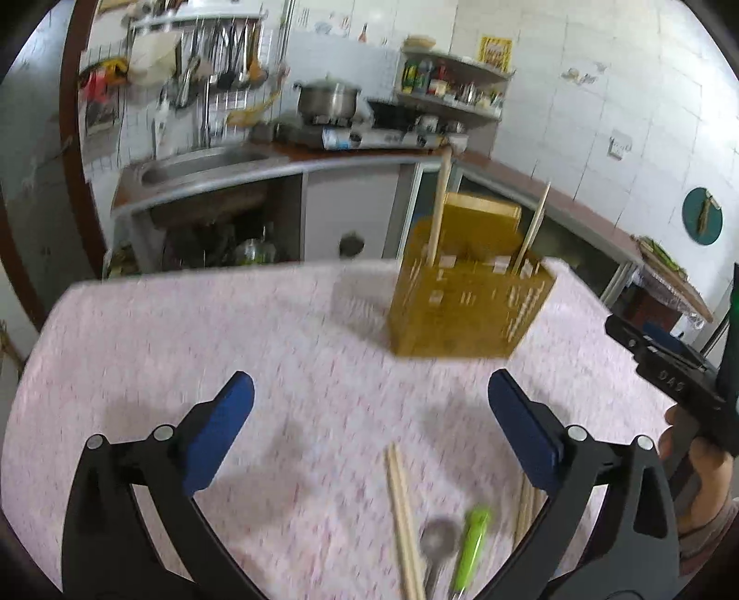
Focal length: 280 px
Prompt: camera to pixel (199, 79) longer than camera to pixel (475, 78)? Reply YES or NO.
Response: NO

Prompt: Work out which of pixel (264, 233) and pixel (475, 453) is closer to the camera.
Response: pixel (475, 453)

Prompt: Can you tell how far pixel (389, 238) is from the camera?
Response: 1.51 metres

